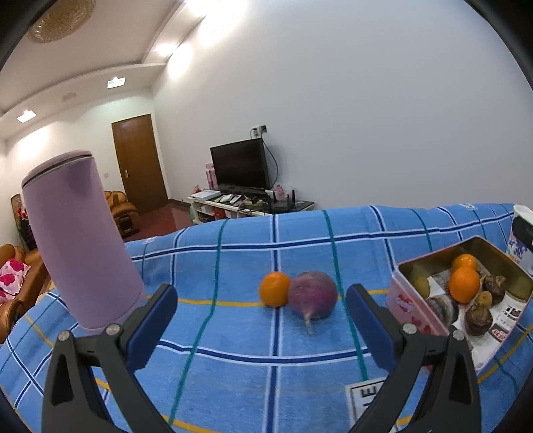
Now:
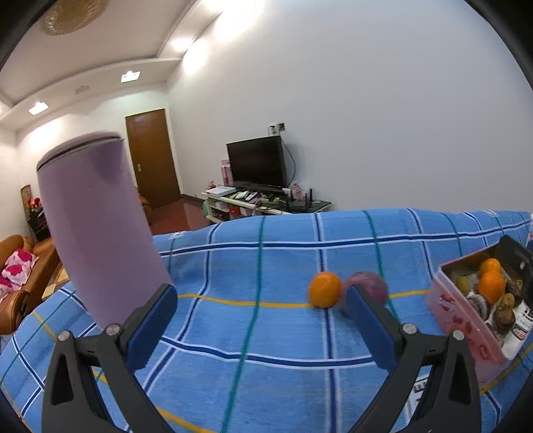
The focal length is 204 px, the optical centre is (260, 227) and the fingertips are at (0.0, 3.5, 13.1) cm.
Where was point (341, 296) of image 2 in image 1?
[288, 295]
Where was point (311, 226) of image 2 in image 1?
[267, 228]
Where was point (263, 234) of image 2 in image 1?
[222, 237]
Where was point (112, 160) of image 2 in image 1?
[85, 177]
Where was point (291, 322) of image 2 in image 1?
[242, 320]
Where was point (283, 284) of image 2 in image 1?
[238, 284]
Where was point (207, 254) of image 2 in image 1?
[173, 257]
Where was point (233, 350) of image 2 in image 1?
[186, 344]
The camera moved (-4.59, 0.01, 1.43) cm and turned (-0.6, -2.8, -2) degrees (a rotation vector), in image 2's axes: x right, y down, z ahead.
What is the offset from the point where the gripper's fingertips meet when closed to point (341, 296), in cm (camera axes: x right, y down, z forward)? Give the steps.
Match in image 1: (288, 295)
Lens distortion: too large to triangulate
Estimated depth ≈ 19.0 cm
Right of the camera ≈ 8.3 cm
Down from the camera ≈ 7.0 cm
From the fingertips = (right, down, depth) - fingertips = (8.3, 7.0, 19.0) - (0.0, 3.5, 13.1) = (8.3, 3.5, 5.9) cm
Would closing now pinch that exact spot? no
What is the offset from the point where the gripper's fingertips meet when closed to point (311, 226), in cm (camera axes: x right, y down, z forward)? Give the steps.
Match in image 1: (267, 228)
Lens distortion: small
Without the rotation = (267, 228) rotated by (0.6, 2.8, 2) degrees = (277, 226)
Shift in x = 277 - 311 = -34 px
Pixels from centre = 277 - 260 = 17 px
Depth = (focal length · move right - pixels from centre · move ahead) / shift = (204 · (-4.59) - 17 · 1.43) / (-34) = (-936.36 - 24.31) / (-34) = -960.67 / (-34) = 28.3 cm
Right of the camera = (x - centre x) · depth / focal length = (311 - 260) · 28.3 / 204 = 7.1 cm
Down from the camera = (y - centre y) · depth / focal length = (226 - 227) · 28.3 / 204 = -0.1 cm
From the fingertips = (right, down, depth) - fingertips = (7.1, -0.1, 28.3) - (0.0, 3.5, 13.1) = (7.1, -3.6, 15.2) cm
Would closing now pinch that exact spot? no
